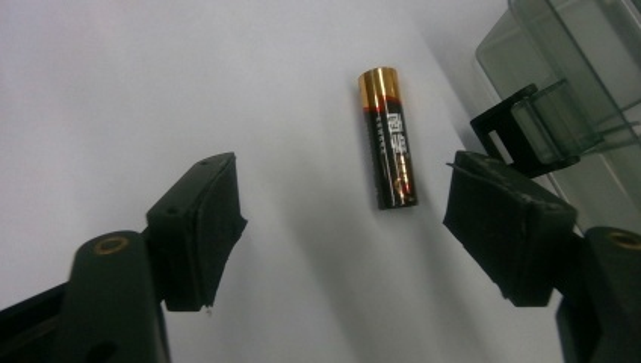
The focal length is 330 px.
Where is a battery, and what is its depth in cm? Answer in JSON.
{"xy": [389, 136], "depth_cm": 11.2}
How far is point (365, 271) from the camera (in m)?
0.120
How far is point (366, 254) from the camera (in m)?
0.120
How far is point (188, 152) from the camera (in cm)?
12.7
